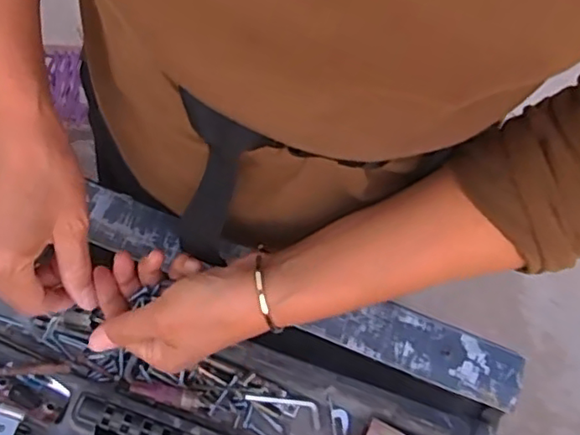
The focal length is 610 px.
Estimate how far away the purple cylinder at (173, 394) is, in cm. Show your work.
Edge pixels: (127, 385), (208, 405)
True span: about 6.3 cm
Span in the image = sqrt((208 - 127)^2 + (405 - 385)^2) = 83 px
Depth = focal length * true span / span in the image = 610 * 6.3 / 83 = 46.3 cm
